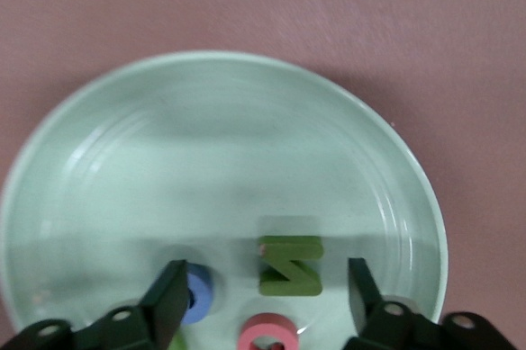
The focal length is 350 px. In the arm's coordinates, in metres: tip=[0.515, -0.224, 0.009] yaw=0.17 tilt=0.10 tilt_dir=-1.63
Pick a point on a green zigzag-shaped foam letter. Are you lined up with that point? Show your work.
Green zigzag-shaped foam letter: pixel (290, 265)
Spot straight below the gripper: (268, 265)
Error right in the image ≈ 0.011 m
Error up in the image ≈ 0.000 m
Image right, in the arm's axes = (cos(yaw), sin(yaw)) = (cos(0.17), sin(0.17)) = (0.986, 0.169)
Image up, in the arm's axes = (-sin(yaw), cos(yaw)) = (-0.169, 0.986)
Move = error right × image right + error up × image up = 0.011 × (0.986, 0.169) + 0.000 × (-0.169, 0.986) = (0.011, 0.002) m
Goal = tip + move = (0.515, -0.224) + (0.011, 0.002) = (0.526, -0.222) m
Distance to move = √(0.011² + 0.002²) = 0.011 m
Lined up (within 0.02 m)? 0.011 < 0.02, so yes
